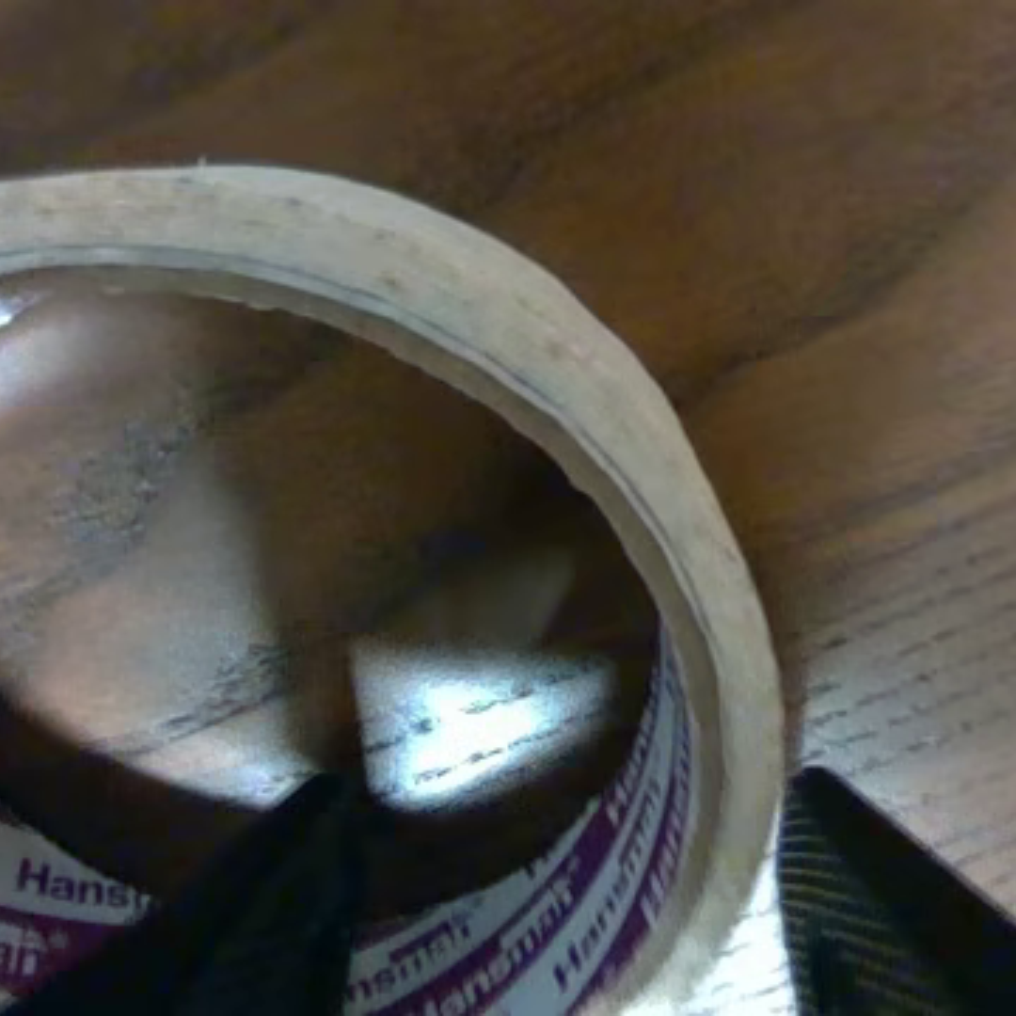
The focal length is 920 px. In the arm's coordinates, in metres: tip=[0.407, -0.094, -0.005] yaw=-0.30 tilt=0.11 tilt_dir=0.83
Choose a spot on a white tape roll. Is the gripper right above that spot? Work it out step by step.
White tape roll: at (605, 424)
Going straight down, the gripper lands at: (565, 840)
Offset right in the picture ~ 0.002 m
Offset up in the picture ~ 0.048 m
Picture right, in the arm's axes = (cos(yaw), sin(yaw)) = (cos(-0.30), sin(-0.30)) = (0.955, -0.296)
Picture up, in the arm's axes = (-sin(yaw), cos(yaw)) = (0.296, 0.955)
Move = offset right * picture right + offset up * picture up = 0.002 * (0.955, -0.296) + 0.048 * (0.296, 0.955) = (0.016, 0.045) m
New position = tip + move = (0.407, -0.094) + (0.016, 0.045) = (0.423, -0.049) m
Distance to move = sqrt(0.016**2 + 0.045**2) = 0.048 m
Lined up (within 0.02 m)? 0.048 >= 0.02, so no
